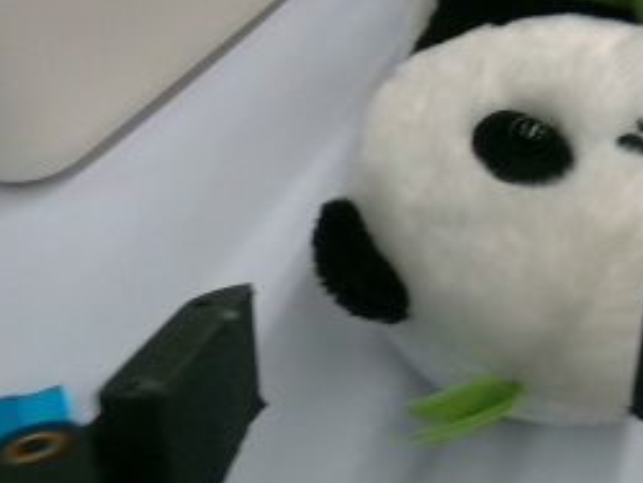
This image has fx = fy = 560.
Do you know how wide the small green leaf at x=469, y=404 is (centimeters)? Just about 1.1 centimeters.
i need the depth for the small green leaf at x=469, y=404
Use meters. Maybe 0.151 meters.
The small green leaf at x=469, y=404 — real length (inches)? Roughly 1.1 inches at its longest.
